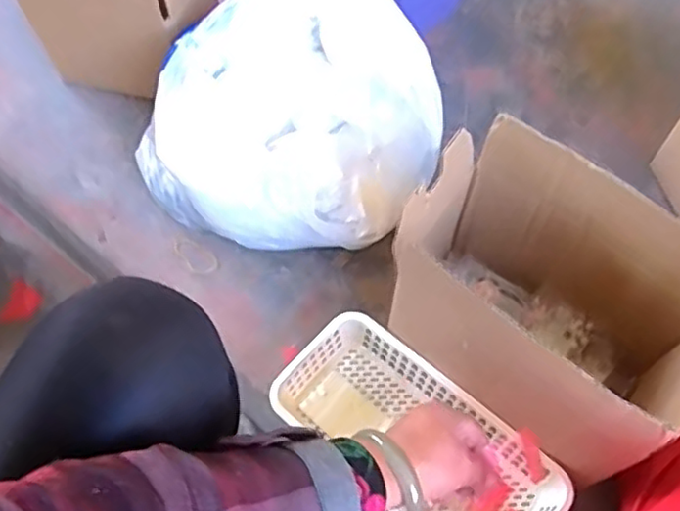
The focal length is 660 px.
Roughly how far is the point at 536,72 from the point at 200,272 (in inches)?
19.40

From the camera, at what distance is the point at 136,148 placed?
0.788 metres

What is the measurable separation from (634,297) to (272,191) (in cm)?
34.0

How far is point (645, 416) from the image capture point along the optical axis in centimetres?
42.6

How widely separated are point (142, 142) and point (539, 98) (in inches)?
19.07

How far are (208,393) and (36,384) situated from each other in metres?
0.110

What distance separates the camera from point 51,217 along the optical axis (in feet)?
2.602

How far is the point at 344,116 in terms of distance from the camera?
715 millimetres

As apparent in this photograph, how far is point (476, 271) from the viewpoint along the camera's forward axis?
2.226ft

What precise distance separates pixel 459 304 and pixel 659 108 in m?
0.489

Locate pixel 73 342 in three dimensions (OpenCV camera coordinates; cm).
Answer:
(-15.7, 5.1, 38.5)

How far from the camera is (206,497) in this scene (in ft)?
1.131

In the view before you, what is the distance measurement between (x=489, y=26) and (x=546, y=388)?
0.582 metres

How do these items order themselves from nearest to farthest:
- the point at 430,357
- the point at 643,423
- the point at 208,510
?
the point at 208,510 < the point at 643,423 < the point at 430,357

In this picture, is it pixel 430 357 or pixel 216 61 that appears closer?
pixel 430 357

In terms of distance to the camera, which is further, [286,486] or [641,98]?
[641,98]

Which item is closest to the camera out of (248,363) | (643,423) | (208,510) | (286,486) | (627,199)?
(208,510)

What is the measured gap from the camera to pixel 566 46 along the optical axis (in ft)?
2.914

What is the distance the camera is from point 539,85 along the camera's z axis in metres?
0.855

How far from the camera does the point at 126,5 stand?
75.8 centimetres

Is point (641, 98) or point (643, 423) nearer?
point (643, 423)

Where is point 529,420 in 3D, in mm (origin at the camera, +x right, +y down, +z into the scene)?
(151, 132, 526)

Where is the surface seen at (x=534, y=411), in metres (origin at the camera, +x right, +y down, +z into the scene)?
(0.152, 0.123, 0.517)
